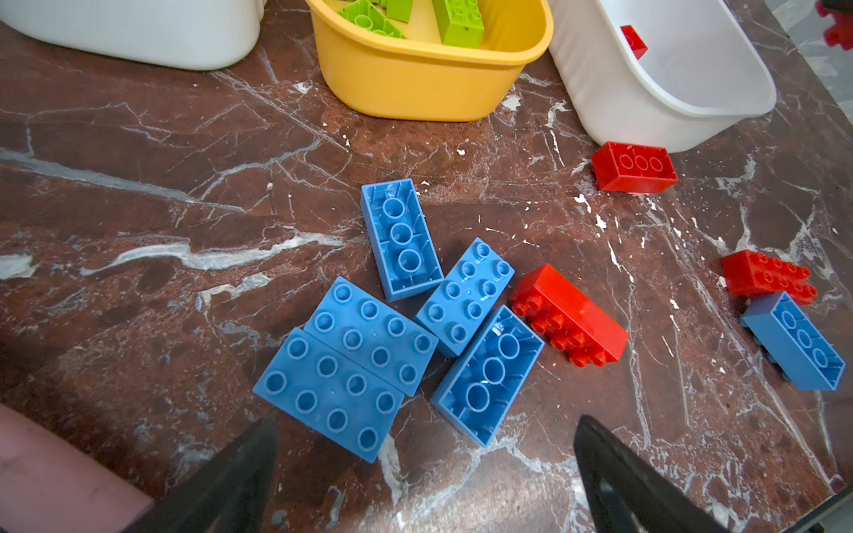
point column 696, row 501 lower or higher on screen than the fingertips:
lower
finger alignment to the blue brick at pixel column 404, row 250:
left by 1.0 cm, up by 1.7 cm
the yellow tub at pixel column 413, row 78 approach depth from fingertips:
15.3 cm
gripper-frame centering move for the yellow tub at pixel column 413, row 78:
left by 0.5 cm, up by 10.1 cm
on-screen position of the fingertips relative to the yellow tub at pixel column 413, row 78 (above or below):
below
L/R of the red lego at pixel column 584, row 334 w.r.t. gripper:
right
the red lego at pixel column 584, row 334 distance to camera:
17.4 cm
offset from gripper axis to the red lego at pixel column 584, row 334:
right by 9.5 cm, down by 2.4 cm
